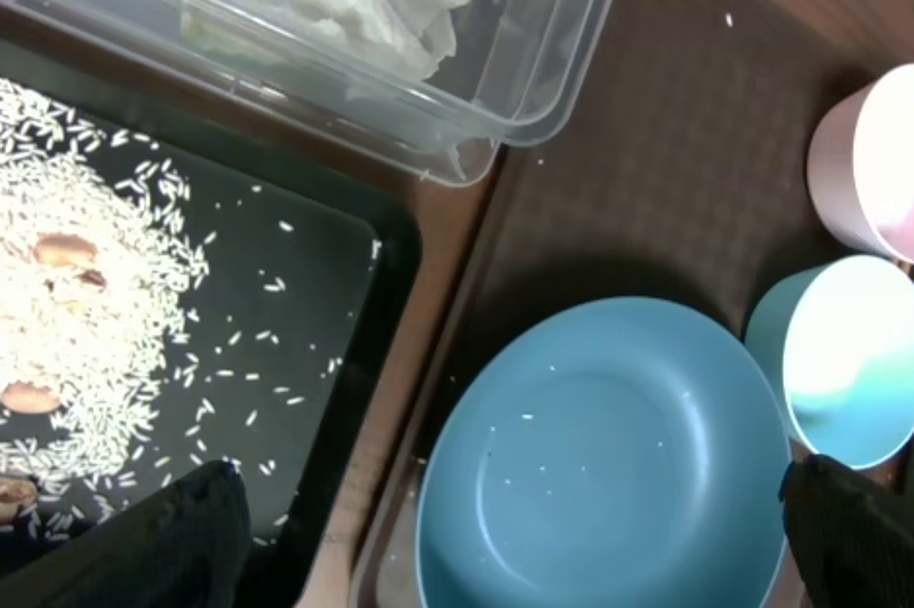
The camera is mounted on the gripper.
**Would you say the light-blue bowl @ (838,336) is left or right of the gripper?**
That's right.

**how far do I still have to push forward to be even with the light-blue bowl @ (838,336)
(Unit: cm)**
About 26.5 centimeters, forward only.

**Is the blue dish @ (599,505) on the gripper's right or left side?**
The blue dish @ (599,505)? right.

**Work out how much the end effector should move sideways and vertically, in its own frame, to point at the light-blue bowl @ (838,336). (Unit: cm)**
The gripper should go 20.5 centimeters to the right and 13.8 centimeters down.

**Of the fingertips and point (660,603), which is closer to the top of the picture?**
The fingertips are closer to the top edge than point (660,603).

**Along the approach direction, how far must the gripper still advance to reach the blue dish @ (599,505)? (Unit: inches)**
Approx. 6.9 inches.

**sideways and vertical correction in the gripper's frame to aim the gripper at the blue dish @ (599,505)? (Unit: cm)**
The in-plane displacement from the gripper axis to the blue dish @ (599,505) amounts to 4.7 centimeters to the right and 18.7 centimeters down.

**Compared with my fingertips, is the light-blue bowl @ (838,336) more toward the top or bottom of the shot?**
The light-blue bowl @ (838,336) is nearer the top of the shot than the fingertips.

